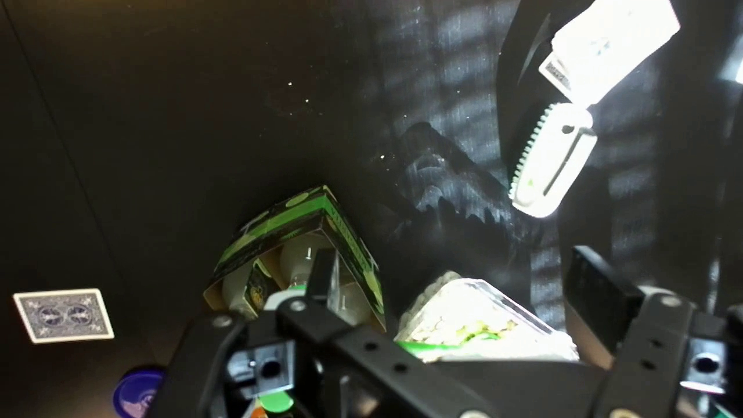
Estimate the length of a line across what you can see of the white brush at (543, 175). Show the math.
Real span ~ 10.9 cm
Edges: (524, 212), (579, 107)
Span in the image = sqrt((579 - 524)**2 + (212 - 107)**2) = 119 px
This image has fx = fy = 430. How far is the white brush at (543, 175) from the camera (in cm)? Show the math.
Distance = focal length * real span / span in the image = 430 * 10.9 / 119 = 39.4 cm
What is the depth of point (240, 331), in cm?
10.5
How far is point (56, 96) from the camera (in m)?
0.385
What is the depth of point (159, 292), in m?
0.468
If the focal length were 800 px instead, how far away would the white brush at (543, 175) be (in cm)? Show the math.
Distance = focal length * real span / span in the image = 800 * 10.9 / 119 = 73.3 cm
